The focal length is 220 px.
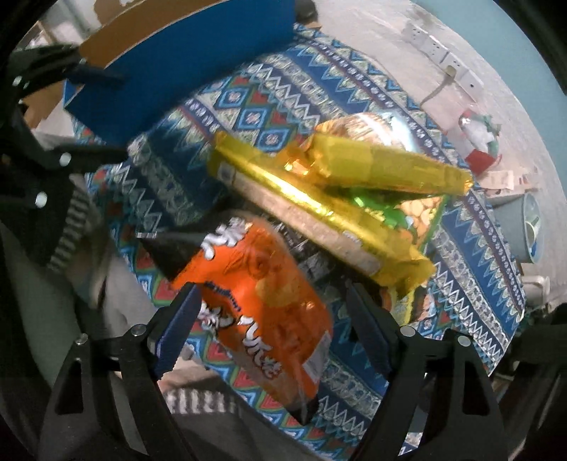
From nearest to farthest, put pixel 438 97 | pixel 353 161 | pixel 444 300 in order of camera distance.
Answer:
pixel 353 161 < pixel 444 300 < pixel 438 97

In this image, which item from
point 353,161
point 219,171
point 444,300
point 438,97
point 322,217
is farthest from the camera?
point 438,97

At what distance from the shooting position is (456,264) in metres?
0.208

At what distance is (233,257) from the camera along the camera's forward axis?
112 mm

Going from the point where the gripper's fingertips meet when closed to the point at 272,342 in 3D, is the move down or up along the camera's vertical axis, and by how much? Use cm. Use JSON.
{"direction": "down", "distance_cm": 2.8}

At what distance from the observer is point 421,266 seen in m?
0.143

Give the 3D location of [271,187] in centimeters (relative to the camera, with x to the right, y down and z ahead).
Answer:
(-0.2, -3.1, 16.3)

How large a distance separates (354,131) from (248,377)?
0.813 ft

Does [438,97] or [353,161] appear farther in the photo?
[438,97]

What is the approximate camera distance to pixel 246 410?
23.7cm

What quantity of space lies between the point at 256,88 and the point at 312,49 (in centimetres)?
11.8

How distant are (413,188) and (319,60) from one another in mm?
218

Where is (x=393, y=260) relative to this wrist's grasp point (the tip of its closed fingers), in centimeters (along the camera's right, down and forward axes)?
(8.6, -1.4, 1.3)

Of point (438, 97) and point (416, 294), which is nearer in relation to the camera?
point (416, 294)

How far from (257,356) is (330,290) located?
0.368 ft

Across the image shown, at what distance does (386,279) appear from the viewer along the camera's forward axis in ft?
0.498

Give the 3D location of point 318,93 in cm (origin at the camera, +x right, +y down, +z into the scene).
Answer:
(5.4, -16.7, 22.9)

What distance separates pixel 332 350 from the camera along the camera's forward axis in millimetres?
190

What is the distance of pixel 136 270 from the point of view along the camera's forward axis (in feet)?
0.589

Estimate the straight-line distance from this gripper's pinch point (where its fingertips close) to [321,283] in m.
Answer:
0.069

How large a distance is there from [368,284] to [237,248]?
0.127 m

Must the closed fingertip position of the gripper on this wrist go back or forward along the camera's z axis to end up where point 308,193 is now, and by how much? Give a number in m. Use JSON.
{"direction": "forward", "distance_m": 0.026}

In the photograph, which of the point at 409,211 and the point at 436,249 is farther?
the point at 436,249

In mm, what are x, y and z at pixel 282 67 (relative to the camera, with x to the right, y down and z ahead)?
(10, -207, 223)

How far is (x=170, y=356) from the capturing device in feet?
0.223

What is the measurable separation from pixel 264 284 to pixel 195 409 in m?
0.242

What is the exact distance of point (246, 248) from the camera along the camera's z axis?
0.115m
